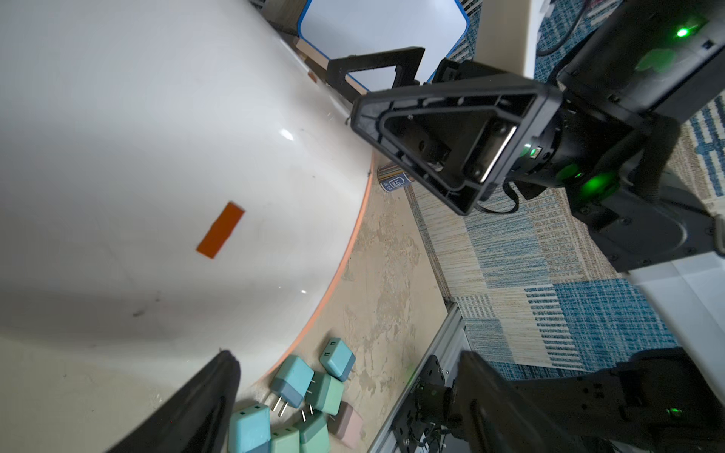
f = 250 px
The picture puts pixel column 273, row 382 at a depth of 32.4 cm.
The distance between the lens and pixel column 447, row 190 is 13.3 cm.
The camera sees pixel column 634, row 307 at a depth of 53.1 cm.
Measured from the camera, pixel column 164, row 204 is 9.4 cm away.
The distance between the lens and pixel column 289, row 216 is 12.0 cm.
